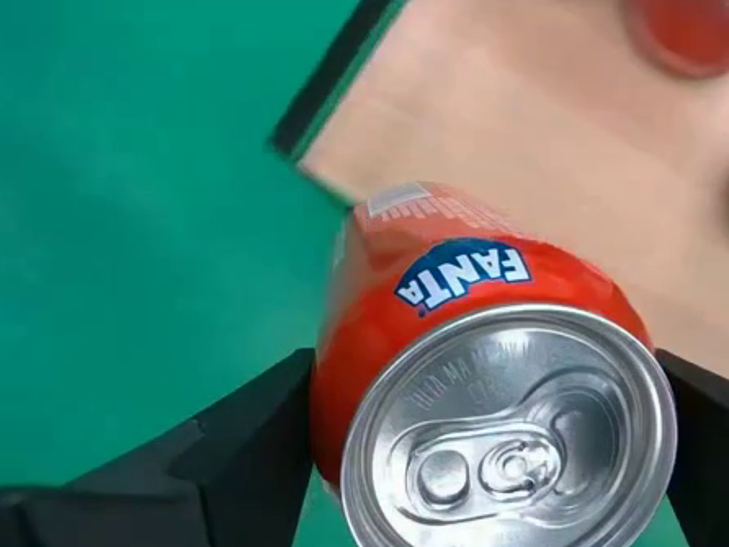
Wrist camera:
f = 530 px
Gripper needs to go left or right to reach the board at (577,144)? That's right.
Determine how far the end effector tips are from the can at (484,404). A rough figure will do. About 3 cm from the can at (484,404).
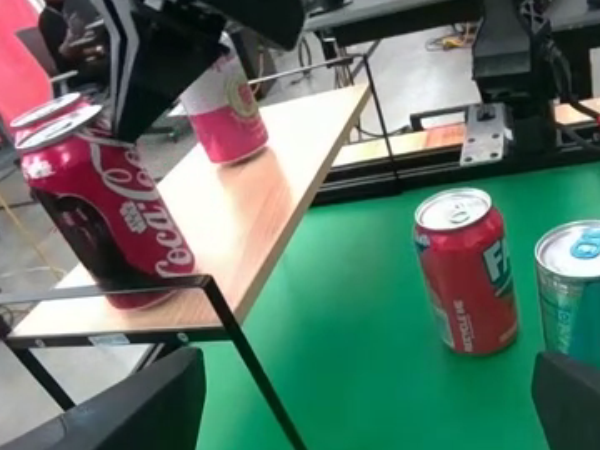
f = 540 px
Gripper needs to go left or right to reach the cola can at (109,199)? That's left.
